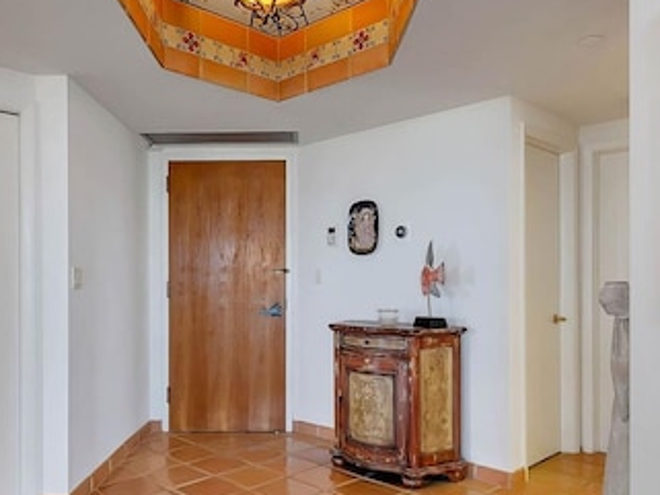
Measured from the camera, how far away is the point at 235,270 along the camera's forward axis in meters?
4.05

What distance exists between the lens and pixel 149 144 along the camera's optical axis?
3976mm

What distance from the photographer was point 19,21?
205 centimetres

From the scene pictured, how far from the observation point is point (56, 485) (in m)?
2.52

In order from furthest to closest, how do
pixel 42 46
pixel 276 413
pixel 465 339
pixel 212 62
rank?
pixel 276 413
pixel 465 339
pixel 212 62
pixel 42 46

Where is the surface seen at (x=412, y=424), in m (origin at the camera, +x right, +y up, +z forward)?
(0.44, -0.98, 3.02)

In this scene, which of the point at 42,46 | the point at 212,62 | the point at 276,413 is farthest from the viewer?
the point at 276,413

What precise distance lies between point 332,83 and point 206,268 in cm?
180

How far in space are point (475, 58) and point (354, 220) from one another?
1.46 meters

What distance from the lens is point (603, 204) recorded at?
12.3ft

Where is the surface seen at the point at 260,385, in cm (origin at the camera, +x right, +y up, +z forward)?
(-54, -104, 401)

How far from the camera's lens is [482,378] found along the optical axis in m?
3.23

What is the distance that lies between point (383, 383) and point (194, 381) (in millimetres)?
1596

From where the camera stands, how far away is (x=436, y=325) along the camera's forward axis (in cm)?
321

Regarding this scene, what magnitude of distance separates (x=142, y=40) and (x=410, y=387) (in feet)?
7.13

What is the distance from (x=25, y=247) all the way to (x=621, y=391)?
2.59 meters

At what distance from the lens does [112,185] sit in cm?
329

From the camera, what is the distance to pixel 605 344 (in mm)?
3720

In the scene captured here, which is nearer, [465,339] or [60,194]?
[60,194]

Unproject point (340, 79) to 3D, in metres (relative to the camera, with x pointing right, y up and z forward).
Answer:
(0.03, 0.83, 2.80)

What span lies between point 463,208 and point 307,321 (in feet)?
4.57

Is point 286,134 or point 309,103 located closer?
point 309,103

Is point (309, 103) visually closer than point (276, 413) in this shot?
Yes
